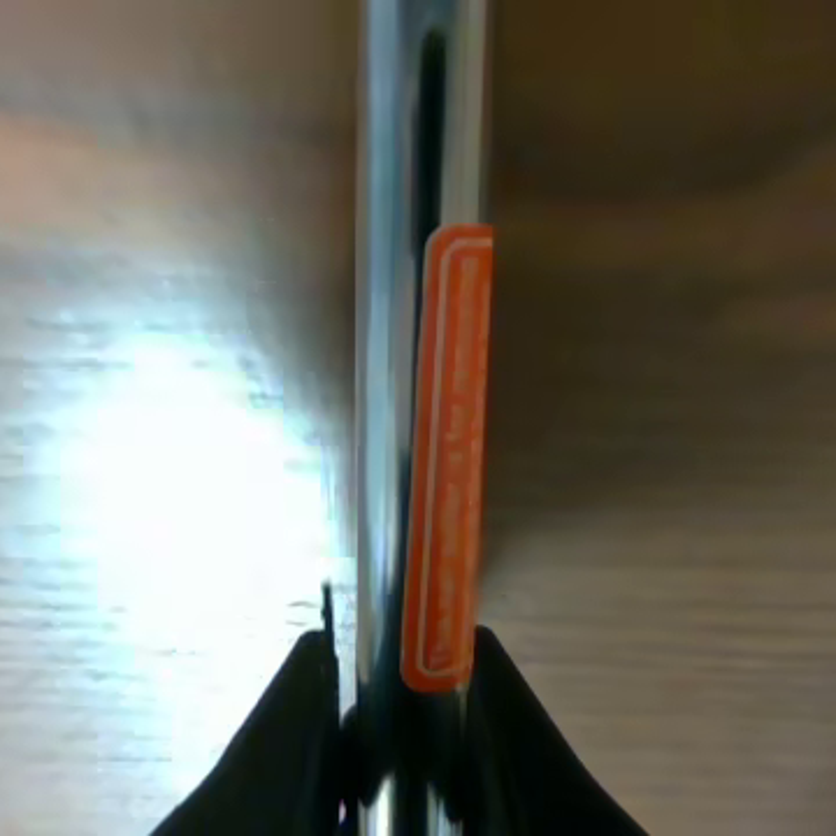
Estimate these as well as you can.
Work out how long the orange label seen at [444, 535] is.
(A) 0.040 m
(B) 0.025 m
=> A
